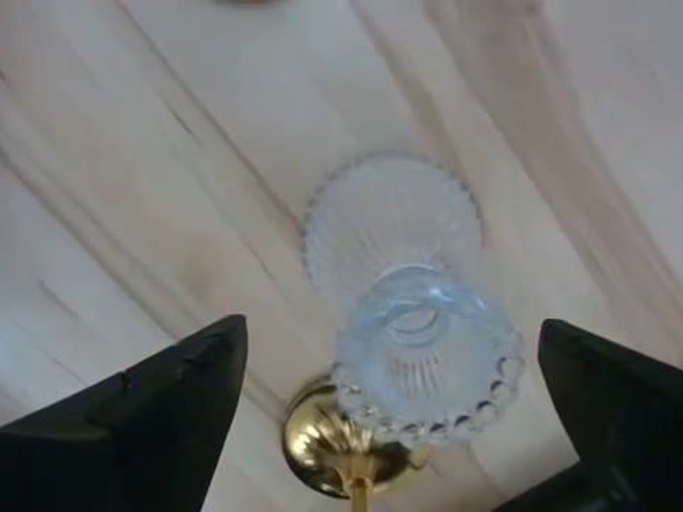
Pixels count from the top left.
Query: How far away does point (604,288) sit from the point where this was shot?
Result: 18.6 cm.
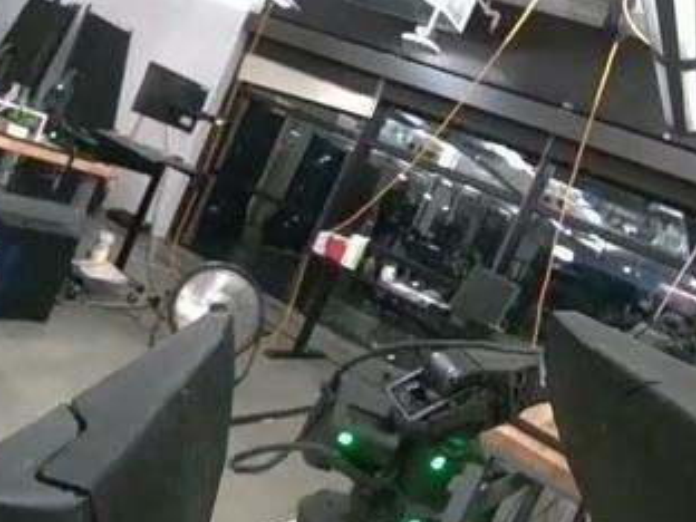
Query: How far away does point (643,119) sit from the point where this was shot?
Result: 462.3 cm.
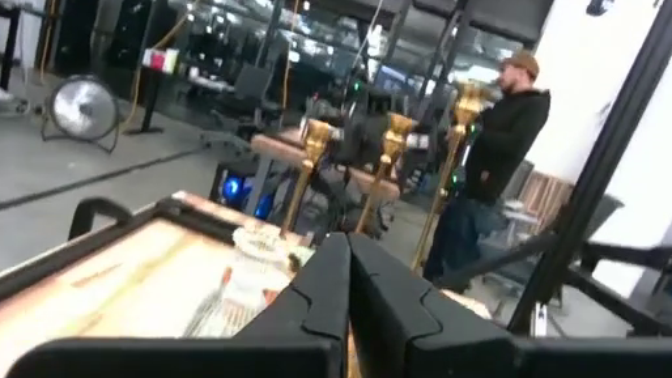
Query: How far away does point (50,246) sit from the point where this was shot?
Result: 206.2 cm.
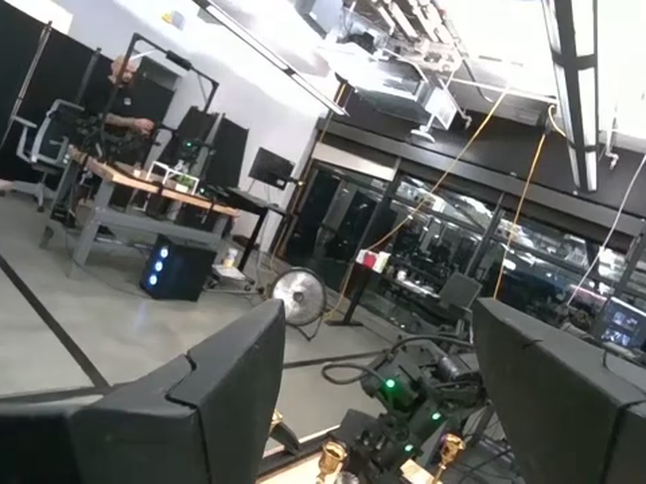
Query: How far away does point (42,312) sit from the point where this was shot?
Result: 268.0 cm.
